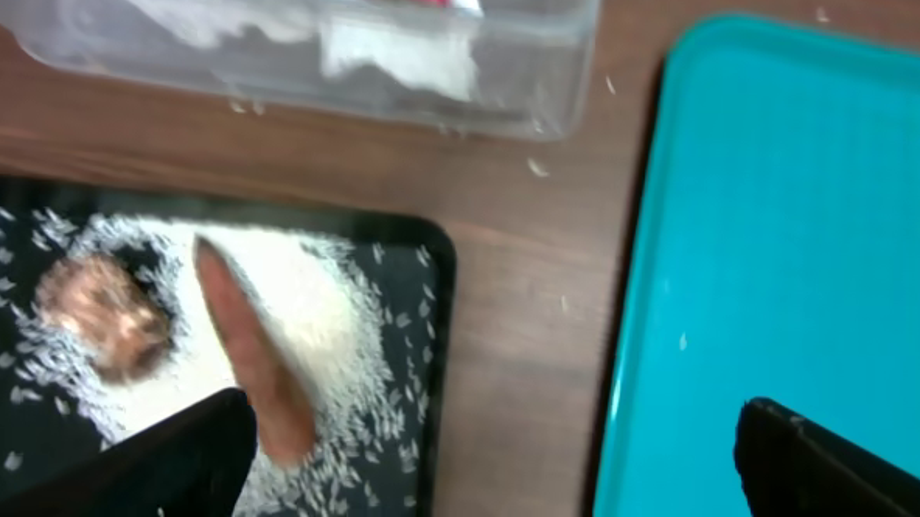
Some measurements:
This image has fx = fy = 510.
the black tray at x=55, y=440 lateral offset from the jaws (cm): 21.9 left
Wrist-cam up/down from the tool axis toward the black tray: down
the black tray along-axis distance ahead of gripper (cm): 10.8
